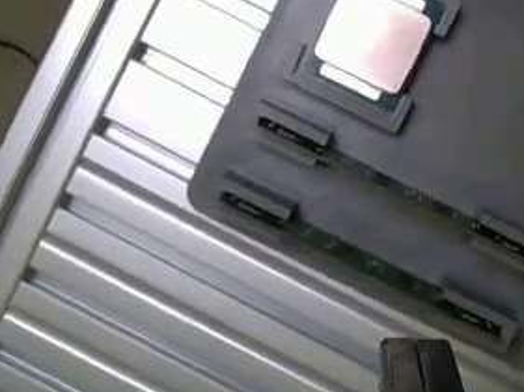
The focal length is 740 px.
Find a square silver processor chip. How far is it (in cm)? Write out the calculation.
Position in the image: (372, 40)
Opposite edges: (328, 16), (416, 57)
Size in pixels = sqrt((416 - 328)^2 + (57 - 16)^2) = 97 px
True size: about 4.2 cm
Distance from the camera = focal length * true size / size in pixels = 740 * 4.2 / 97 = 32.0 cm
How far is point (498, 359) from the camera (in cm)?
34.3
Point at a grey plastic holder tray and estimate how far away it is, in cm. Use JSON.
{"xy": [467, 191], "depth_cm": 33.5}
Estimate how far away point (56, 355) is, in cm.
35.3
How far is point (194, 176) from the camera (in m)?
0.342
